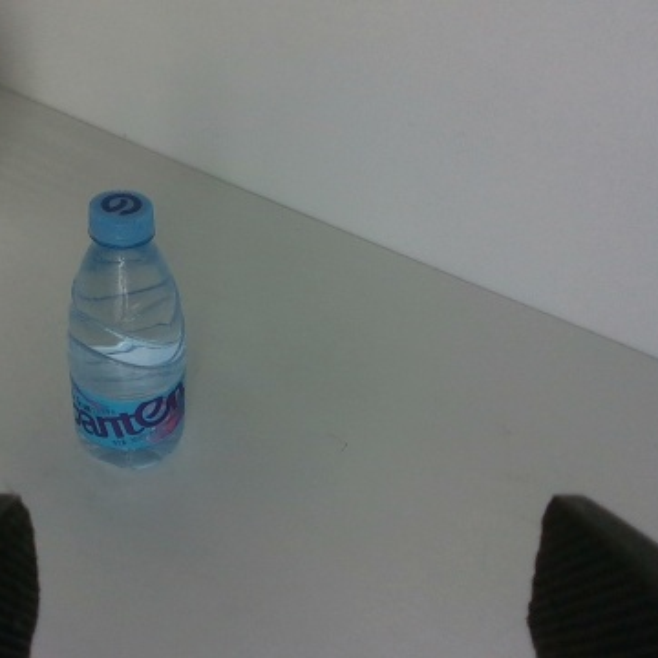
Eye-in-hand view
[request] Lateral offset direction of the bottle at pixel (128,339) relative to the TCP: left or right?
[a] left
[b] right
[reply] [a] left
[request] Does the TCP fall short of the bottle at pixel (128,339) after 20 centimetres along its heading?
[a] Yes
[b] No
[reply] [a] Yes
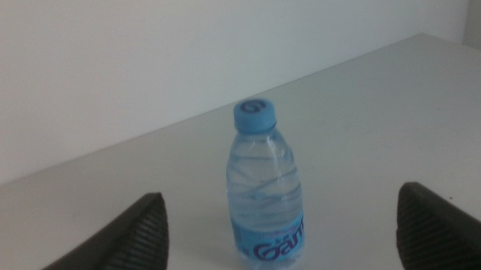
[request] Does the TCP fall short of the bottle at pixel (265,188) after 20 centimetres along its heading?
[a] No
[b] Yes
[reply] [a] No
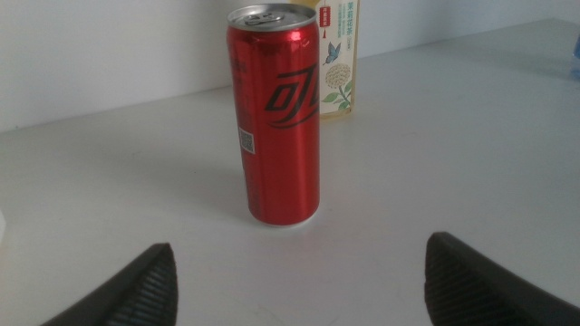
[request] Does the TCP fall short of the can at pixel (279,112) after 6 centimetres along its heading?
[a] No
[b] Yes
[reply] [b] Yes
